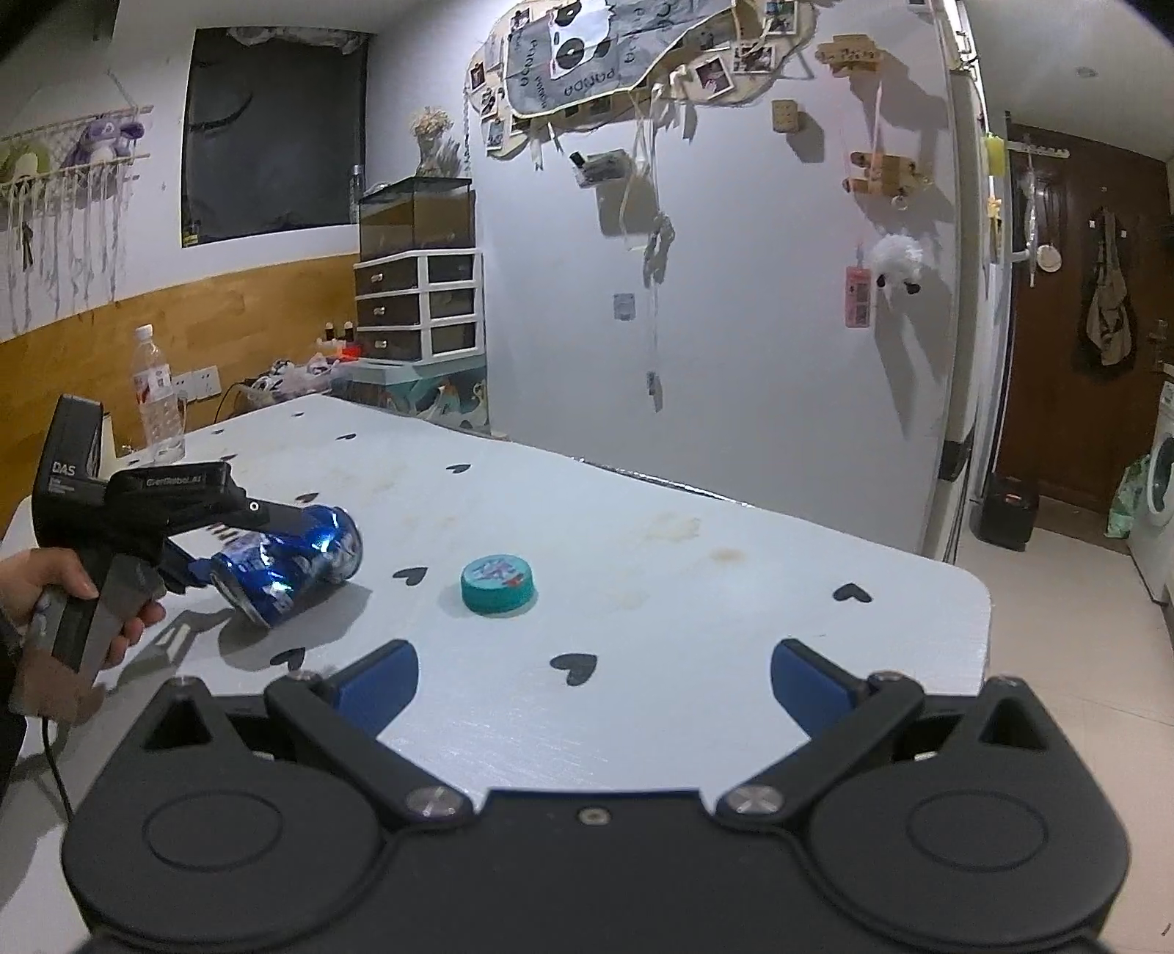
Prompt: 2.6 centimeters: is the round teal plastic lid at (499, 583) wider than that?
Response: yes

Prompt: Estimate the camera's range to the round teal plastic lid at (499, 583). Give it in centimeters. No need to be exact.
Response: Its depth is about 35 centimeters.

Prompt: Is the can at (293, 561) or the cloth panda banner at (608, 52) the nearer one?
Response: That's the can.

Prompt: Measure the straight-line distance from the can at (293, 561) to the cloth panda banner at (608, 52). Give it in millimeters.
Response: Around 1170 millimeters.

